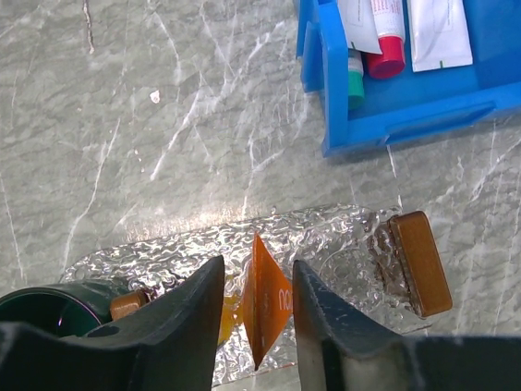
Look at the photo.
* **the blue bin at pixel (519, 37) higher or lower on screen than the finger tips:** higher
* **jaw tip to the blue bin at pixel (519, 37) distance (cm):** 23.8
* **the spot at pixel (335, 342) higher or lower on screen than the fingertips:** lower
